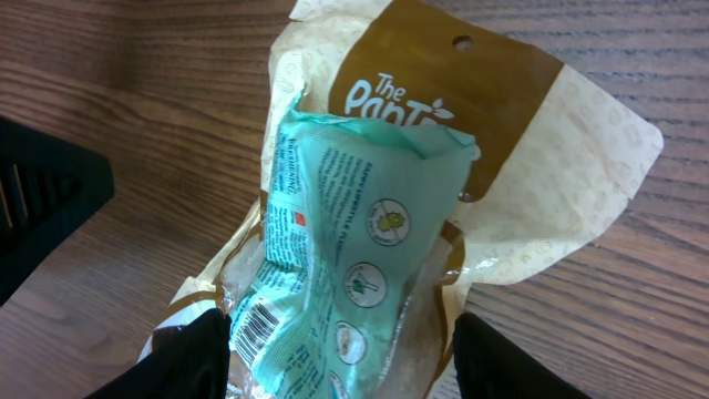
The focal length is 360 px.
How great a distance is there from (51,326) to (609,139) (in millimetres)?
357

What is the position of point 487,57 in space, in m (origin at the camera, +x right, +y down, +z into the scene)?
(0.049, -0.050, 0.128)

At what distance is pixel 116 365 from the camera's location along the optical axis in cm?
24.1

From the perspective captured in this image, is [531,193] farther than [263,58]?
No

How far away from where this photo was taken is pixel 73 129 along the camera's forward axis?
0.748 ft

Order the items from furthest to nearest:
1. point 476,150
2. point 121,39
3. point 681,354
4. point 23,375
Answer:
point 23,375 > point 121,39 > point 681,354 > point 476,150

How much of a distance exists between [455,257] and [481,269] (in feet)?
0.044

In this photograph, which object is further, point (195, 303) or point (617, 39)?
point (195, 303)

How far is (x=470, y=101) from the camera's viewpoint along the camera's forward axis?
0.119 metres

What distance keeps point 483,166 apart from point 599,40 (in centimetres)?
7.2

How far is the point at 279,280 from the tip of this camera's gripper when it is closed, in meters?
0.049

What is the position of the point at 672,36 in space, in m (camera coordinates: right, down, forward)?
(0.111, -0.056, 0.123)

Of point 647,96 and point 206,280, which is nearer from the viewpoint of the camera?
point 647,96

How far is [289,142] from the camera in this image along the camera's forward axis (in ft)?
0.406

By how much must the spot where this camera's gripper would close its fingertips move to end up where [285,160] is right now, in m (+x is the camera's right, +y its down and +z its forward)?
(-0.023, -0.048, 0.031)

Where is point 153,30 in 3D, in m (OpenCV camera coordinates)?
(-0.110, -0.093, 0.198)

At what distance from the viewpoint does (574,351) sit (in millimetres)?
146

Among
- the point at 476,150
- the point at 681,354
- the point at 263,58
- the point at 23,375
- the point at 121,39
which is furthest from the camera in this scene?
the point at 23,375

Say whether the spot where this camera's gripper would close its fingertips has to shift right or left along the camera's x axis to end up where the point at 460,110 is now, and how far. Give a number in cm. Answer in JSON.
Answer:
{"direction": "right", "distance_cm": 3.6}

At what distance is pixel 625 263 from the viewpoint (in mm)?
136

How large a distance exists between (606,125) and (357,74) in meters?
0.089

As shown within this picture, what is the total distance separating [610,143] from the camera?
122 millimetres

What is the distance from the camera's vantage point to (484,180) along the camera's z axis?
0.111 meters

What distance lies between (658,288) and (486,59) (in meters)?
0.107

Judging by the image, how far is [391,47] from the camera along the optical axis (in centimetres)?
13.2

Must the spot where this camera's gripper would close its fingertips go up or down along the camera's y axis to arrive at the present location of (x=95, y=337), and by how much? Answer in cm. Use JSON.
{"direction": "down", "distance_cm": 6.1}

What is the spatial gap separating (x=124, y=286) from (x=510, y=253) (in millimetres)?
230
